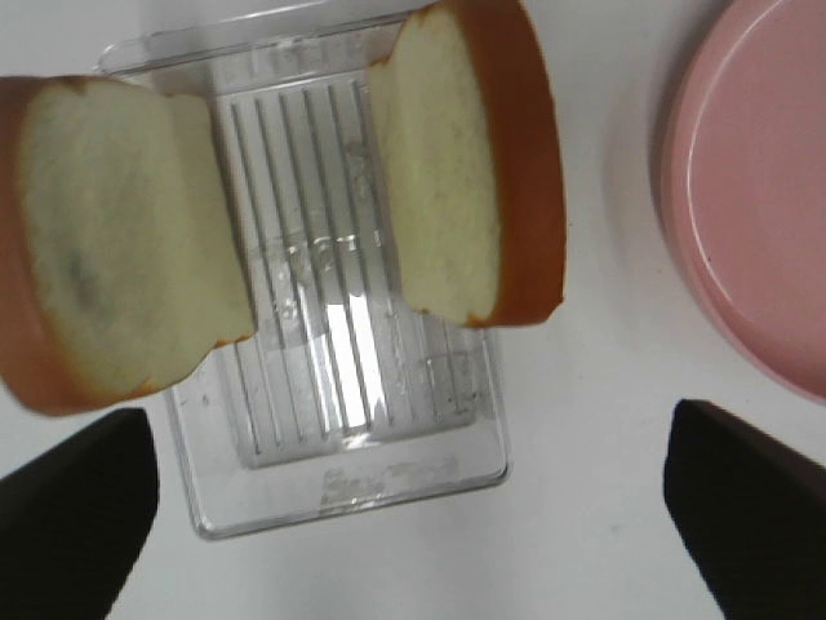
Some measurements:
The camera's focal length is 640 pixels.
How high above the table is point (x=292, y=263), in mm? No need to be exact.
0 mm
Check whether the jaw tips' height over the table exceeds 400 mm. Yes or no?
no
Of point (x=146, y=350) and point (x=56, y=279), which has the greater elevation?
point (x=56, y=279)
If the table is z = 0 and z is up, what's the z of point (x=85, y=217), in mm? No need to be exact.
120 mm
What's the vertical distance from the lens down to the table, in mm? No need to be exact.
304 mm
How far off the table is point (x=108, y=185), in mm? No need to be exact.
108 mm
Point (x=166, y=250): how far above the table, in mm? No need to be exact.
82 mm
